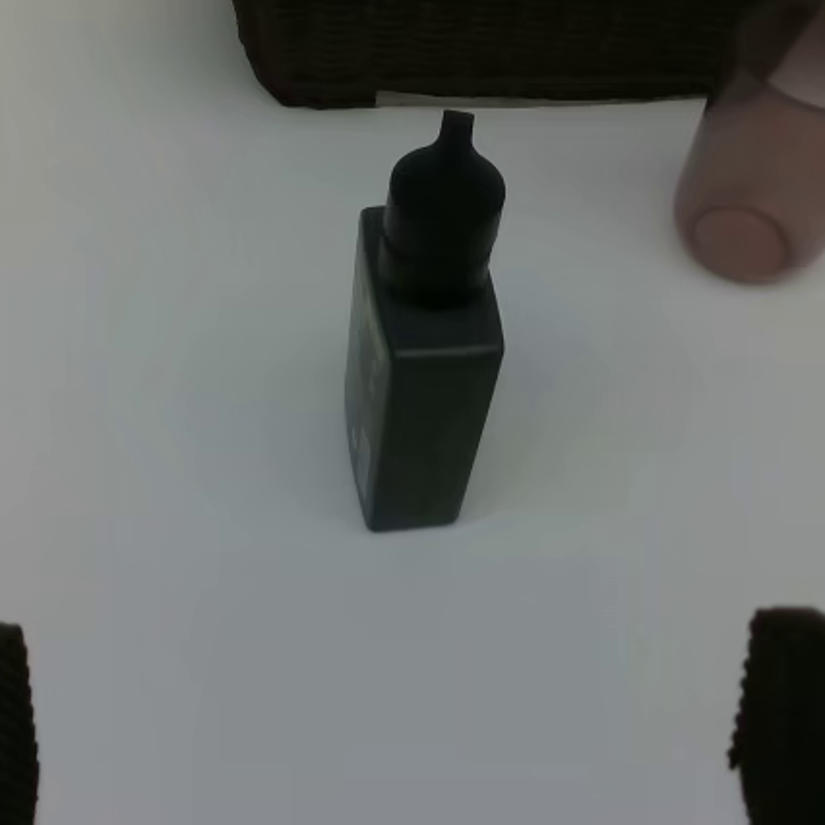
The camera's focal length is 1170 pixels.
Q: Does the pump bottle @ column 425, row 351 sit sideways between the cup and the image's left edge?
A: yes
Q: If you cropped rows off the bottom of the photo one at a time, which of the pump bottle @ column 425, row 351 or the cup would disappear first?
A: the pump bottle
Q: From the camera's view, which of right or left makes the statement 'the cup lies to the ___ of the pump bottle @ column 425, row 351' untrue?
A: left
